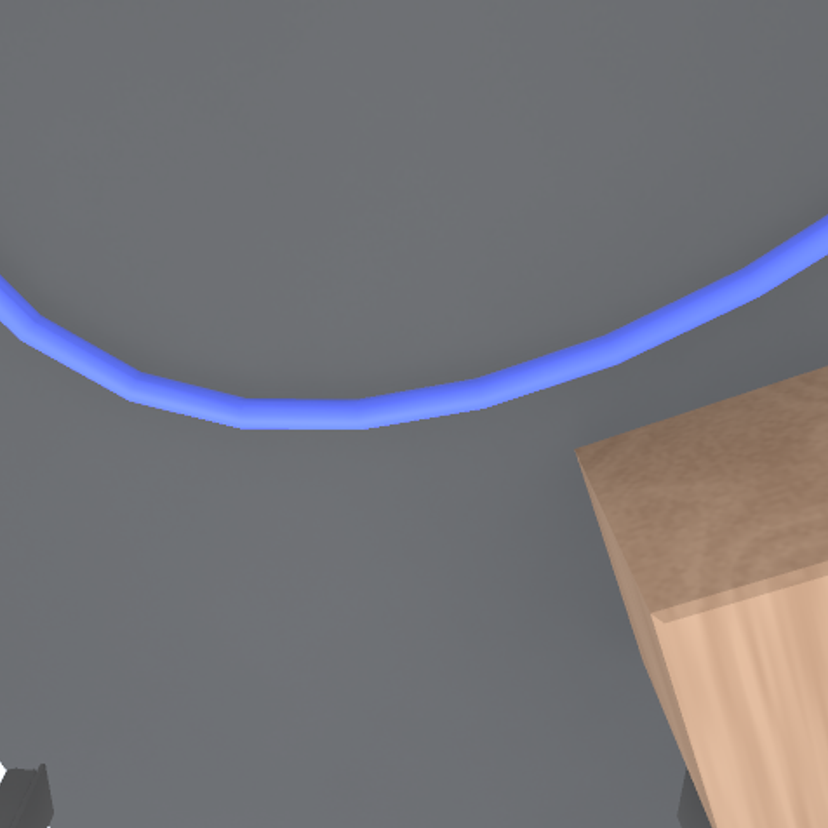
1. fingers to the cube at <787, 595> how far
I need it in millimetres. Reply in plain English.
The cube at <787, 595> is 74mm away.
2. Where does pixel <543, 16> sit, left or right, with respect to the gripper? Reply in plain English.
right
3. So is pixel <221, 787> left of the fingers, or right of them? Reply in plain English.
The answer is left.
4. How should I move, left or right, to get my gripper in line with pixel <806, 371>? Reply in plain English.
Right.
